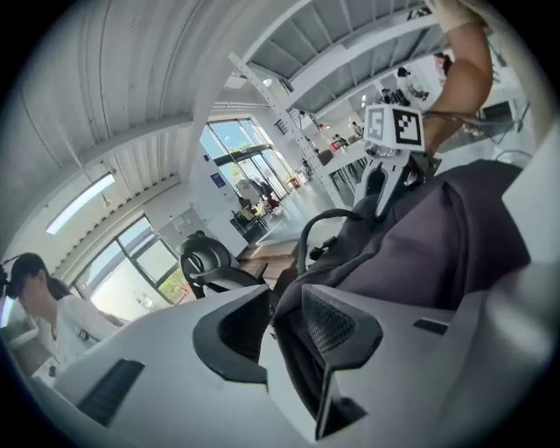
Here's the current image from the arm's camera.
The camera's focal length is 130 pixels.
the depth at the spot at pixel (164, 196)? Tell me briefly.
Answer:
Around 2.53 meters.
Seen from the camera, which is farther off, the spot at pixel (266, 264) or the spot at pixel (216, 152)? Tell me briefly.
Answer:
The spot at pixel (216, 152), I'd say.
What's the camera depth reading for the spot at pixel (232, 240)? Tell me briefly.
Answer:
Looks like 3.21 meters.
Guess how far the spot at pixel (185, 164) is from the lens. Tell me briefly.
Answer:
2.38 meters, roughly.
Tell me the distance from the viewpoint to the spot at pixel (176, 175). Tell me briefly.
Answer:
It's about 2.80 meters away.
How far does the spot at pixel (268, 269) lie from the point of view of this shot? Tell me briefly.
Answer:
The depth is 2.12 meters.
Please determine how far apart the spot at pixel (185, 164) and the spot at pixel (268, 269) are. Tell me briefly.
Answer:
Straight line: 2.84 meters.
